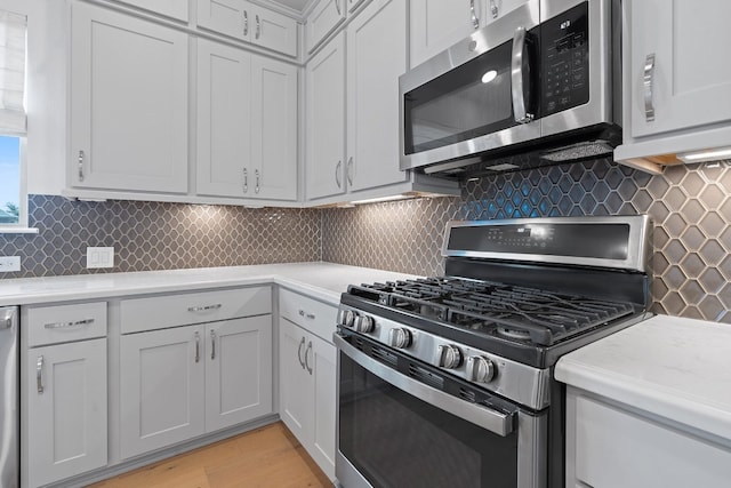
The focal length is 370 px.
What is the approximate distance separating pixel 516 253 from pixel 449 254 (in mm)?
348

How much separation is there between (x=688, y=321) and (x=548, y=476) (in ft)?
2.23

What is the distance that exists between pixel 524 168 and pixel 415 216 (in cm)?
70

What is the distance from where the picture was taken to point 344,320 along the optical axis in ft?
4.59

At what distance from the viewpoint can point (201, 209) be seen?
2.52 m

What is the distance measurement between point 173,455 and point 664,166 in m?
2.49

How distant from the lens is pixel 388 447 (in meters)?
1.19

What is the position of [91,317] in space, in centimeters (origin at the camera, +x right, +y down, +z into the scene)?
(-124, 33, 170)

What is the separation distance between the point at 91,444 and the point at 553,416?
6.47 ft

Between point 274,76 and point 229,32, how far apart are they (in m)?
0.35

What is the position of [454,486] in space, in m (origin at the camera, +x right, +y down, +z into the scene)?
(0.23, 0.62, 0.96)

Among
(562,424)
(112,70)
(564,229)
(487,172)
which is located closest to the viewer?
(562,424)

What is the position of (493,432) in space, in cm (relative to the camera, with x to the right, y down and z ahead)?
(29, 42, 83)

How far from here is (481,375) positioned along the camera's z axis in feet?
2.79

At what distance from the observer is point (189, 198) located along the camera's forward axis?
2.21 meters

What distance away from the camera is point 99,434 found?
5.68ft

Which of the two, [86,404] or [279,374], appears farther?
[279,374]

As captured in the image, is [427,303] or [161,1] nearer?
[427,303]

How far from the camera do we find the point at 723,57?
81 centimetres

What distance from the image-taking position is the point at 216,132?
7.50 feet

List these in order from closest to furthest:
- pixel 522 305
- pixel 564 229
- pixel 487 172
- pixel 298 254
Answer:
pixel 522 305
pixel 564 229
pixel 487 172
pixel 298 254

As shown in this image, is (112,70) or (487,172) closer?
(487,172)

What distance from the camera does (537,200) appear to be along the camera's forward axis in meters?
1.50
